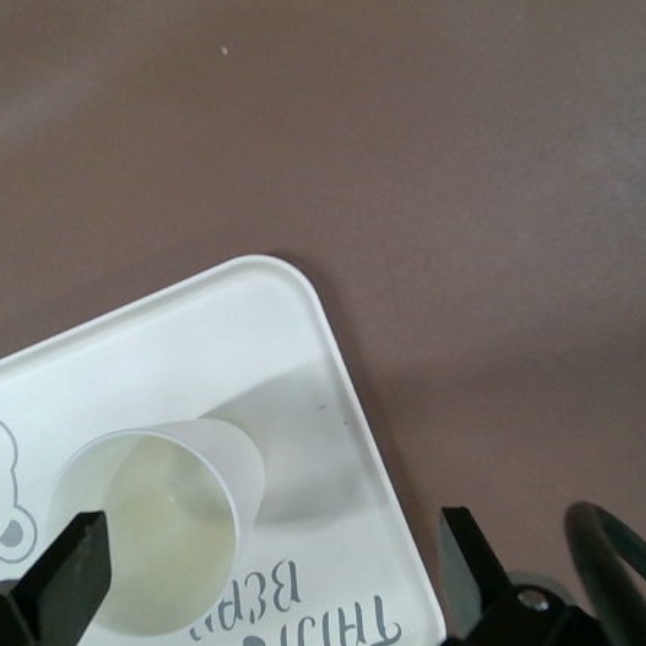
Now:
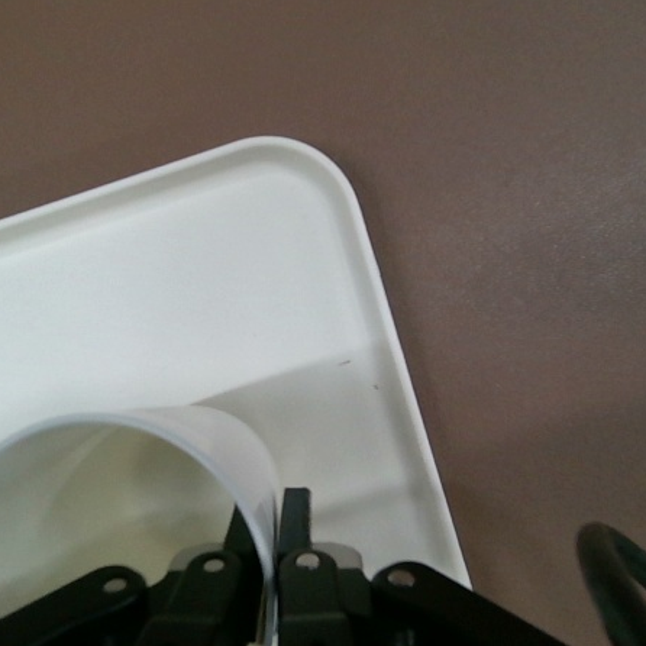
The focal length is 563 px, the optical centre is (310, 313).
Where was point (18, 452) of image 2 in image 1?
[106, 495]
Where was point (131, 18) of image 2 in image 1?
[142, 171]
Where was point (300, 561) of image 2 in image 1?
on the gripper
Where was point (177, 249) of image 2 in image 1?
[193, 337]
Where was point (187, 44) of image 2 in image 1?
[184, 187]
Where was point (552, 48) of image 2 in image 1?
[445, 168]
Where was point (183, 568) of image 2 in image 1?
on the gripper
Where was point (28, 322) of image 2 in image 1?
[95, 396]
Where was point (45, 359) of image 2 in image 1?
[110, 422]
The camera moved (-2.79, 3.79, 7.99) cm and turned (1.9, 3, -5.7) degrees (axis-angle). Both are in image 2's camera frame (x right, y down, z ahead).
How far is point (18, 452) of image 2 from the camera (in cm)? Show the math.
Match in image 1: (106, 495)
Lens distortion: small
Corrected for the turn = (106, 495) rotated by (-1.9, -3, 5.7) degrees = (51, 497)
Disparity in y = 497 - 452 = 45 px
Pixels from centre = 497 - 313 = 184 px
Depth = (focal length * move down - pixels from centre * move ahead) / disparity = (563 * 3.79 - 184 * 7.99) / 45 = (2133.77 - 1470.16) / 45 = 663.61 / 45 = 14.7 cm
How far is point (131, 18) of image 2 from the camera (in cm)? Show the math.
Match in image 1: (142, 171)
Lens distortion: small
Corrected for the turn = (142, 171) rotated by (-1.9, -3, 5.7) degrees = (125, 171)
Disparity in y = 171 - 18 = 153 px
Pixels from centre = 171 - 313 = -142 px
Depth = (focal length * move down - pixels from centre * move ahead) / disparity = (563 * 3.79 - (-142) * 7.99) / 153 = (2133.77 - (-1134.58)) / 153 = 3268.35 / 153 = 21.4 cm
